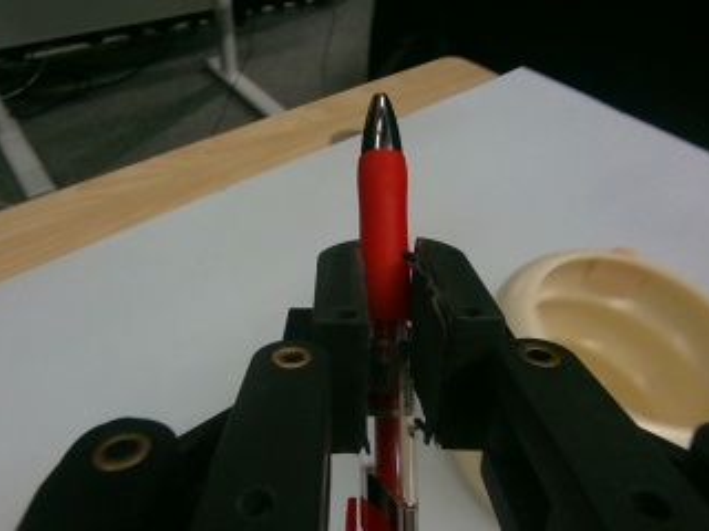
Find the distance between pixel (333, 78) and the camera. Give it in inches. Tell me briefly. The camera depth at pixel (333, 78) is 74.7 inches.
The cream ringed holder at (636, 332): more than 20 inches from the lens or not? True or false? false
How far would I have to move to get from the cream ringed holder at (636, 332) to pixel (131, 228) in a straight line (inches)? Reply in plain English. Straight-line distance, the cream ringed holder at (636, 332) to pixel (131, 228): 12.2 inches.
Is pixel (550, 162) less than 8 inches from the camera? True or false? false
Looking at this photo, what's the depth of pixel (486, 111) (inches)? Tell me briefly. The camera is separated from pixel (486, 111) by 19.3 inches.
How far into the scene is pixel (189, 67), counting from the camera (inches)? Use a full sentence. From the viewpoint of this photo, pixel (189, 67) is 72.6 inches away.
How far into the scene is pixel (278, 284), counting from the camera (inches)? Tell me briefly. Pixel (278, 284) sits 12.1 inches from the camera.
How far apart, point to point, are pixel (550, 162) and pixel (189, 67) (inches)? Tell me briefly. The distance separating pixel (550, 162) and pixel (189, 67) is roughly 69.5 inches.
